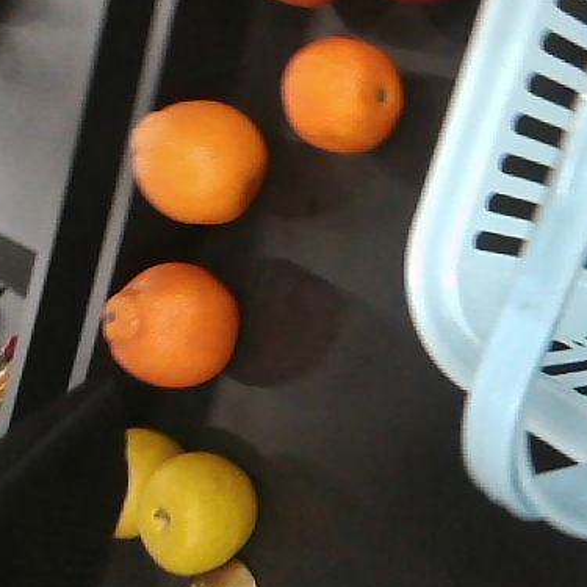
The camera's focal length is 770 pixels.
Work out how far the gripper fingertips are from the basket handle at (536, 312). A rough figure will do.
0.04 metres
